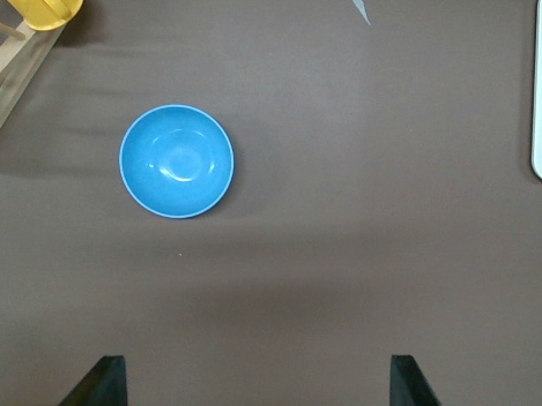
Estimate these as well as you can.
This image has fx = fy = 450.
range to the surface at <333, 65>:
569 mm
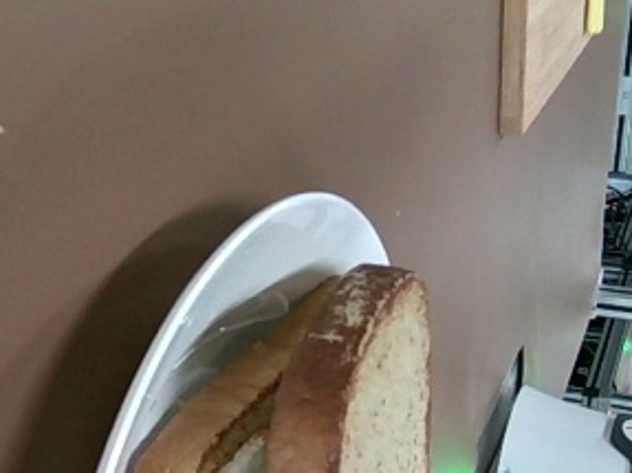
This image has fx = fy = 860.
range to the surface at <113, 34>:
214 mm
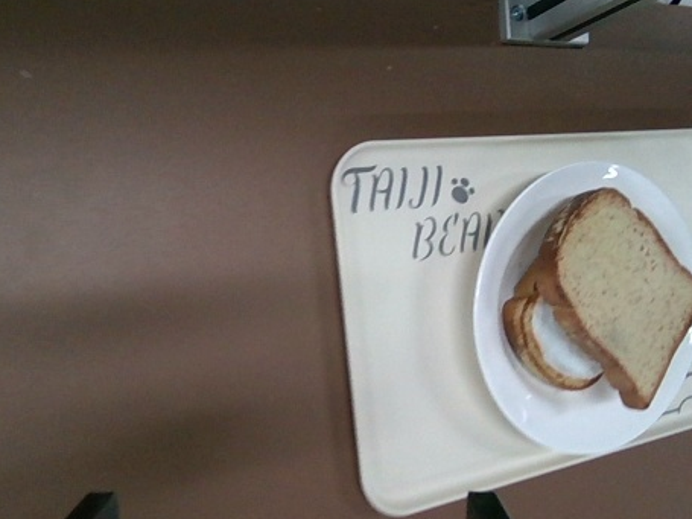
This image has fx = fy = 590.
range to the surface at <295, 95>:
397 mm
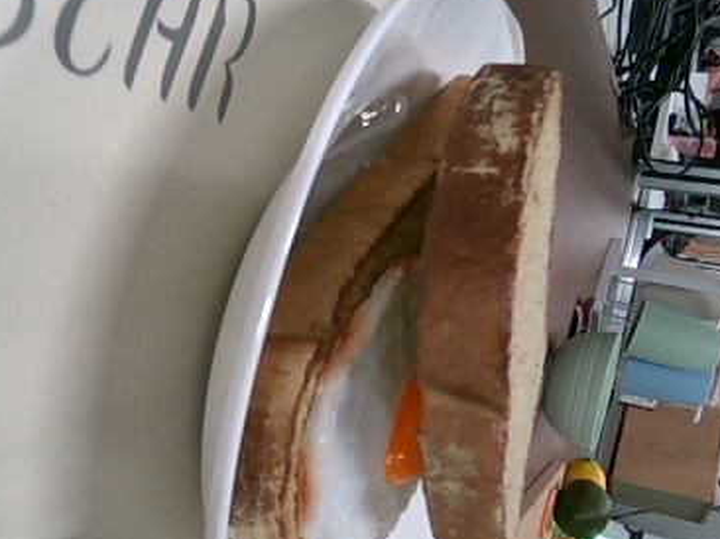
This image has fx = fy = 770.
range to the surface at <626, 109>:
919 mm
